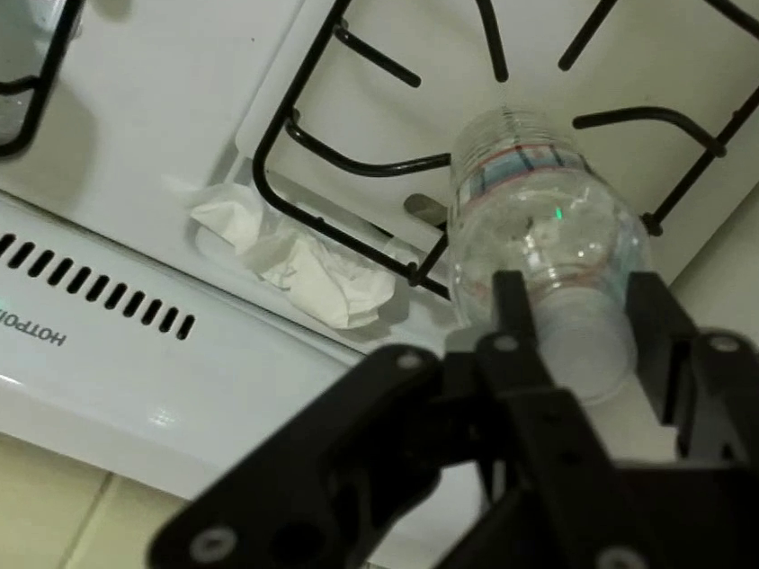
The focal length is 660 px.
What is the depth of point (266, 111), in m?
0.387
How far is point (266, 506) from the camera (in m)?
0.086
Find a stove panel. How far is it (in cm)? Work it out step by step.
Pixel: (84, 367)
Endpoints: (31, 442), (117, 248)
Size in the image = √((117 - 31)² + (442 - 248)²) = 212 px
Real size ≈ 12.0 cm
Depth = focal length · real size / size in the image = 660 · 12.0 / 212 = 37.4 cm
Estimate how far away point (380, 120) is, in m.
0.395
